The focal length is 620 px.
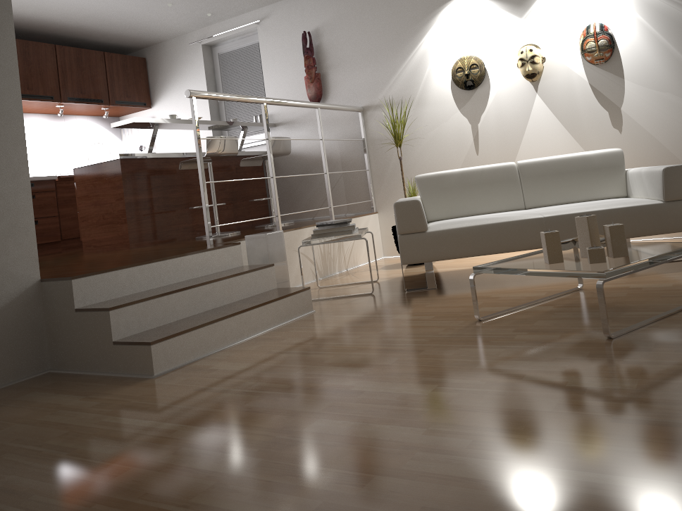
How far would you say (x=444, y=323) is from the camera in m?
3.01

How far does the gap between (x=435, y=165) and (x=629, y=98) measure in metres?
1.72

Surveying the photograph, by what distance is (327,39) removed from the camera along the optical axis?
603cm

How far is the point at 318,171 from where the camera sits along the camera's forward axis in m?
6.33

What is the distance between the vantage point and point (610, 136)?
481cm

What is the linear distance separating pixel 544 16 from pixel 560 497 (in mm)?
4507

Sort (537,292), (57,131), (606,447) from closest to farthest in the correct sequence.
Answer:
1. (606,447)
2. (537,292)
3. (57,131)

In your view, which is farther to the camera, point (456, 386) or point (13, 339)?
point (13, 339)

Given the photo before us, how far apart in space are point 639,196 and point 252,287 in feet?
8.33

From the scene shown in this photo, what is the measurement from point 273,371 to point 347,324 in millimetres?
778

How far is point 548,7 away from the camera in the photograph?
4.87 metres

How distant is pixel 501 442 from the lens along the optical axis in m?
1.64

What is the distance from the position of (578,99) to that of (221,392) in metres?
3.87

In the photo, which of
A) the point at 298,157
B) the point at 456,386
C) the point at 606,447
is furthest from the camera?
the point at 298,157

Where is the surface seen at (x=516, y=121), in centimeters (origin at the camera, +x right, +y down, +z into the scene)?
(151, -114, 518)

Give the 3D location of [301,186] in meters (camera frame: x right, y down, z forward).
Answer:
(-0.41, -0.73, 6.47)

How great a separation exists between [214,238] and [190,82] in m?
2.89

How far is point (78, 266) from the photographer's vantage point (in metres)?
3.73

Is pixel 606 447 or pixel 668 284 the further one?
pixel 668 284

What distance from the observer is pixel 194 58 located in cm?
701

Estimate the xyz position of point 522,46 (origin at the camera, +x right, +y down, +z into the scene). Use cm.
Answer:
(155, -177, 504)

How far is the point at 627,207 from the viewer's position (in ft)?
12.0

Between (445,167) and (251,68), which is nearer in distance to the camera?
(445,167)
